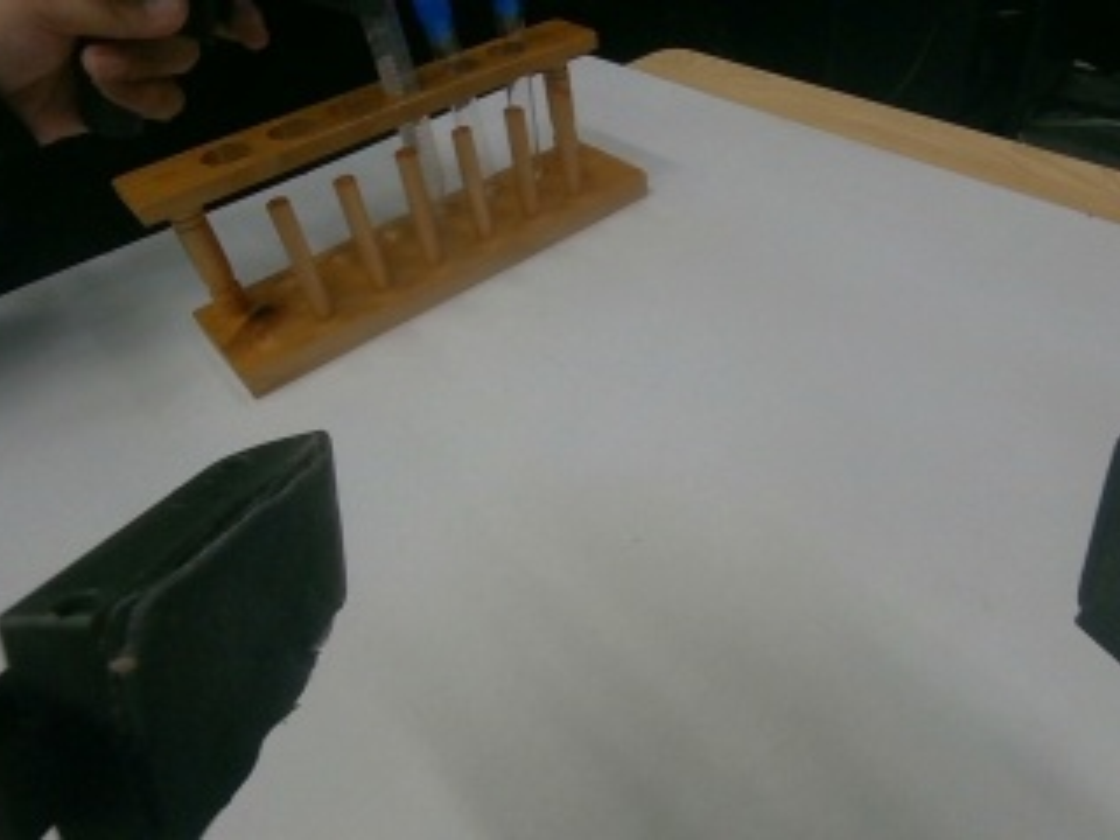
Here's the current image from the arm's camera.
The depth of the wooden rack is 0.355 m.
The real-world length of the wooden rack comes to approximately 0.201 m.
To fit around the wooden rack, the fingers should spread 0.101 m.
